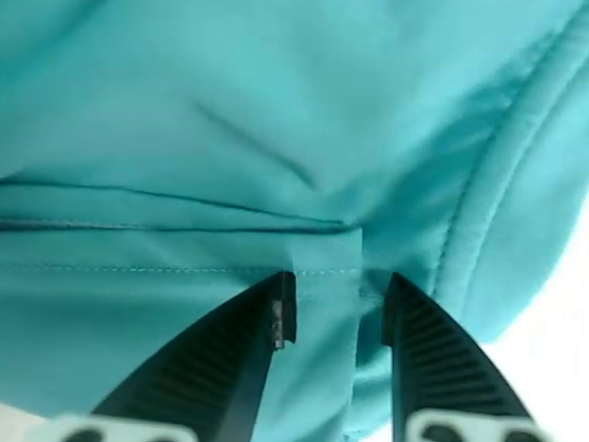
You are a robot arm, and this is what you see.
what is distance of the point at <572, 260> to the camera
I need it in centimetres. The depth is 13.2 centimetres.
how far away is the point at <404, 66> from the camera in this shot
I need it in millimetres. It's about 102 millimetres away.
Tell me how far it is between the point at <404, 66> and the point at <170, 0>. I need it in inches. That's roughly 2.0 inches.
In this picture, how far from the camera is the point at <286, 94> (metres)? Roughly 0.105 metres.
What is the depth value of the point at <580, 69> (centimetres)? The depth is 10.5 centimetres.
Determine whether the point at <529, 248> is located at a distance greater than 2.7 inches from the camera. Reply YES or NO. YES
